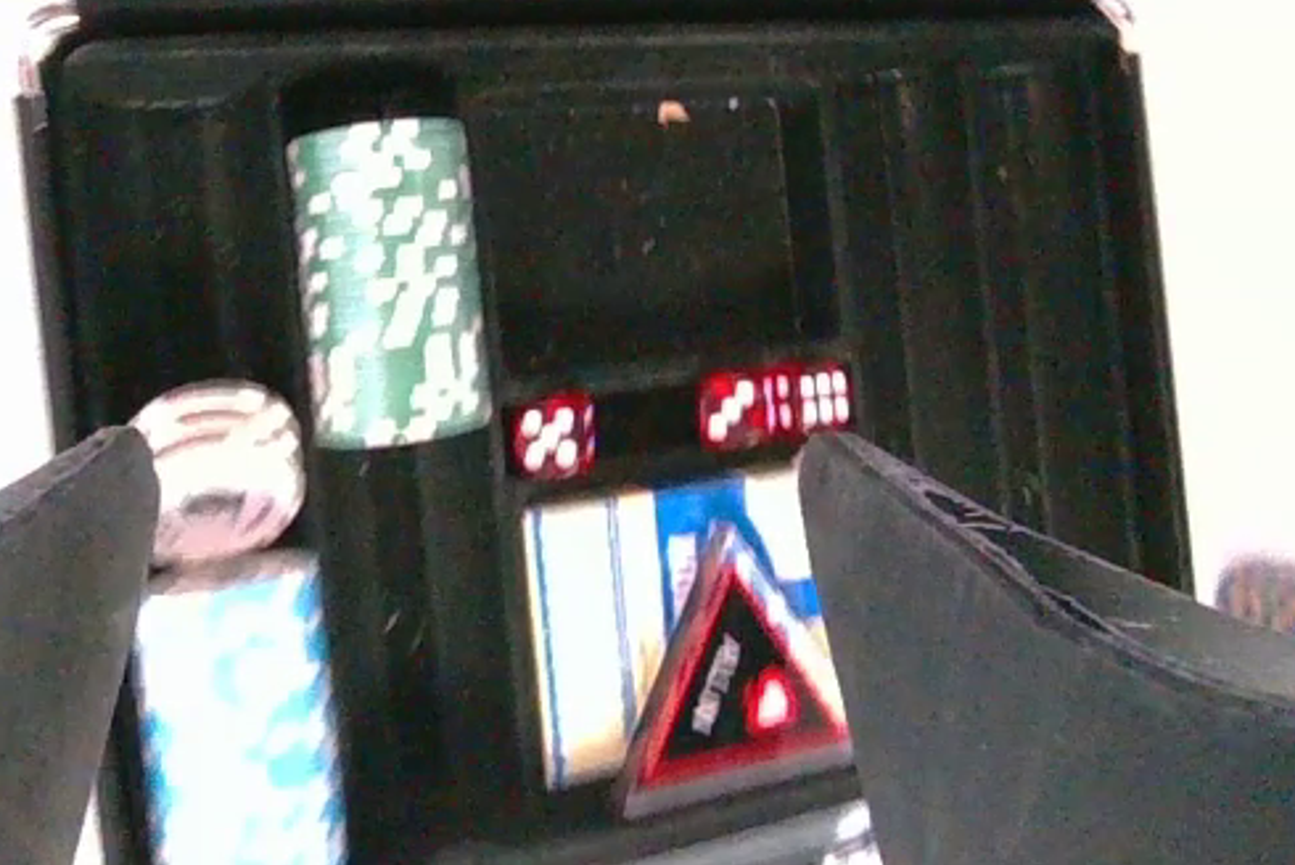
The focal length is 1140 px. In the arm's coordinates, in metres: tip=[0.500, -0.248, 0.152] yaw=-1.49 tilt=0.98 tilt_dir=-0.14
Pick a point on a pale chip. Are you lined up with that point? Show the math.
Pale chip: at (220, 469)
Going straight down, the gripper lands at: (329, 431)
Gap right in the image ≈ -0.023 m
Gap up in the image ≈ -0.008 m
Image right, in the arm's axes = (cos(yaw), sin(yaw)) = (cos(-1.49), sin(-1.49)) = (0.081, -0.997)
Image up, in the arm's axes = (-sin(yaw), cos(yaw)) = (0.997, 0.081)
Move = gap right · image right + gap up · image up = -0.023 · (0.081, -0.997) + (-0.008) · (0.997, 0.081) = (-0.010, 0.022) m
New position = tip + move = (0.500, -0.248) + (-0.010, 0.022) = (0.490, -0.226) m
Distance to move = √((-0.010)² + 0.022²) = 0.024 m
Lined up (within 0.02 m)? 0.024 ≥ 0.02, so no
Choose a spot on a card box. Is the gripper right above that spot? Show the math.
Card box: at (590, 633)
Going straight down, the gripper lands at: (329, 431)
Gap right in the image ≈ 0.065 m
Gap up in the image ≈ -0.049 m
Image right, in the arm's axes = (cos(yaw), sin(yaw)) = (cos(-1.49), sin(-1.49)) = (0.081, -0.997)
Image up, in the arm's axes = (-sin(yaw), cos(yaw)) = (0.997, 0.081)
Move = gap right · image right + gap up · image up = 0.065 · (0.081, -0.997) + (-0.049) · (0.997, 0.081) = (-0.044, -0.069) m
New position = tip + move = (0.500, -0.248) + (-0.044, -0.069) = (0.456, -0.317) m
Distance to move = √((-0.044)² + (-0.069)²) = 0.082 m
Lined up (within 0.02 m)? 0.082 ≥ 0.02, so no
